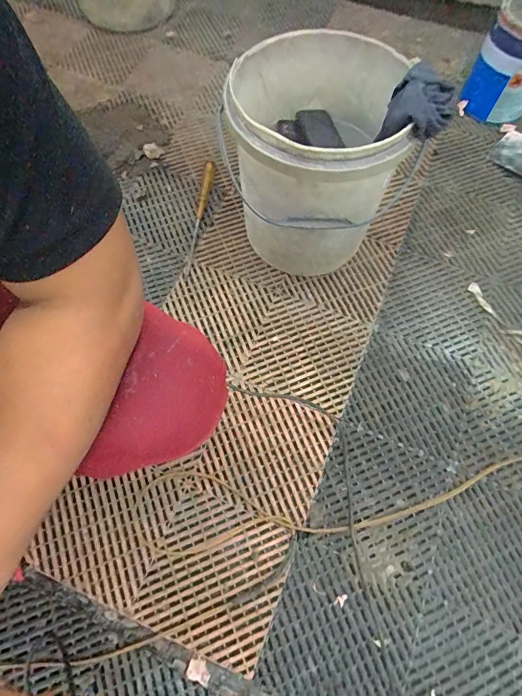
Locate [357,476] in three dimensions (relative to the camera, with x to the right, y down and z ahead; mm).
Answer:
(161, 215, 651)

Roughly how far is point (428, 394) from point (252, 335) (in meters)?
0.340

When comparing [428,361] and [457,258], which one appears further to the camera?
[457,258]

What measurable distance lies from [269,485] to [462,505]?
318 mm

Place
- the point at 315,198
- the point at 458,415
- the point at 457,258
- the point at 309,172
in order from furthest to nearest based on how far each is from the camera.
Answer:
the point at 457,258 > the point at 458,415 > the point at 315,198 > the point at 309,172

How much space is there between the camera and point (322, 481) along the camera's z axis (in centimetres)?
65.0

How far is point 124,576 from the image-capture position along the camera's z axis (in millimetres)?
593

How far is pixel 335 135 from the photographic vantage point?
686 mm

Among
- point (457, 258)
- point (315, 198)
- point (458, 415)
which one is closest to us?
point (315, 198)

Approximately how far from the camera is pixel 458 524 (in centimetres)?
62.7

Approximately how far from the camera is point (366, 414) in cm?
69.0

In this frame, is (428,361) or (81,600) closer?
(81,600)

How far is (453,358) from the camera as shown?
2.378ft

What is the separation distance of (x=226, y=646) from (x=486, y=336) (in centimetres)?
68.5

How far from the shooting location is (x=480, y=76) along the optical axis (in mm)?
908

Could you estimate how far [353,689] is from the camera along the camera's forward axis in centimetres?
54.1

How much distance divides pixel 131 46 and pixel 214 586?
1.223 m

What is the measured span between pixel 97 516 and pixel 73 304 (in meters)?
0.490

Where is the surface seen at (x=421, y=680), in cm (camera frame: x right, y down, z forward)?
(22.4, 46.5, 54.4)

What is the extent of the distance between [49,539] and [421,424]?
640 mm

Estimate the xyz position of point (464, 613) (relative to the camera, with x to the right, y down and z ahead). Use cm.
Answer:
(30.1, 39.3, 57.5)

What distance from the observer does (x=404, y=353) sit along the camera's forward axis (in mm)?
731

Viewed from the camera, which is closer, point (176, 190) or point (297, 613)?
point (297, 613)
